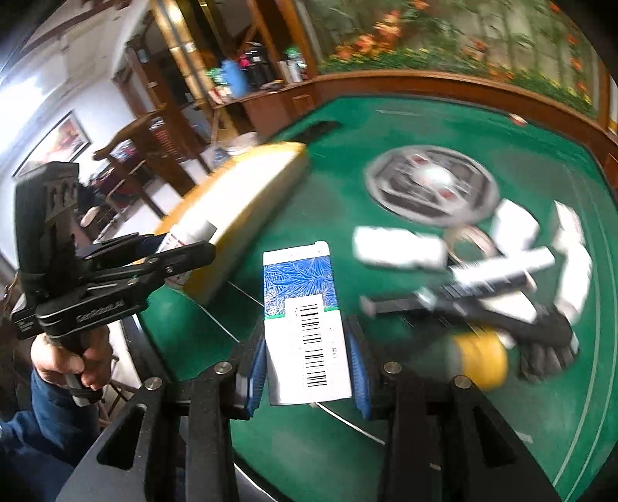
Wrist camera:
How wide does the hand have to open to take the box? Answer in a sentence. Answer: A gripper closing on the box needs an opening of about 3.5 centimeters.
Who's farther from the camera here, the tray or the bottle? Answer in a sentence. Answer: Of the two, the tray and the bottle, the farther is the tray.
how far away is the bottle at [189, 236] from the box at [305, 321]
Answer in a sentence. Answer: As the crow flies, the box to the bottle is 11.5 centimeters.
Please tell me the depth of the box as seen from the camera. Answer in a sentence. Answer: From the viewpoint of this photo, the box is 10.3 centimeters away.
